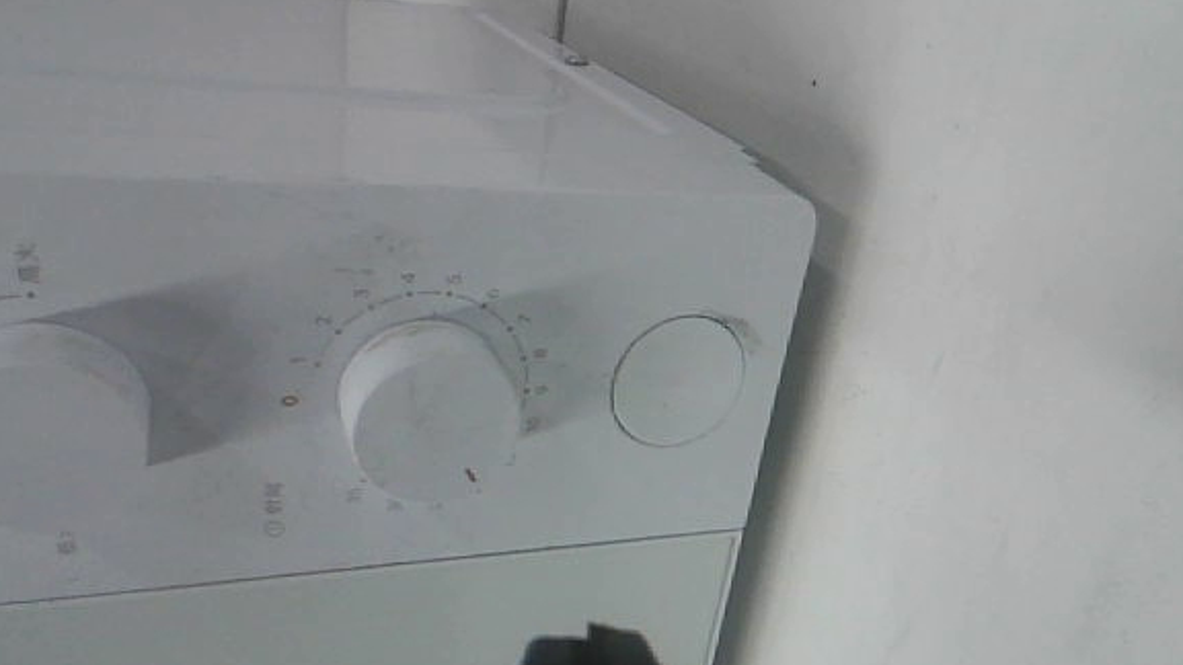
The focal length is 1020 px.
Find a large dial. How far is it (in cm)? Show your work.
Pixel: (428, 395)
Opposite edges: (379, 337), (479, 487)
Size in pixels = sqrt((479 - 379)^2 + (487 - 337)^2) = 180 px
Physical size: about 3.9 cm
Distance from the camera = focal length * physical size / size in pixels = 1020 * 3.9 / 180 = 22.1 cm
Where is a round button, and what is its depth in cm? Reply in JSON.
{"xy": [678, 378], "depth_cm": 25.0}
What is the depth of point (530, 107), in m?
0.290
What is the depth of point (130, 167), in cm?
19.2
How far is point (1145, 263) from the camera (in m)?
0.181
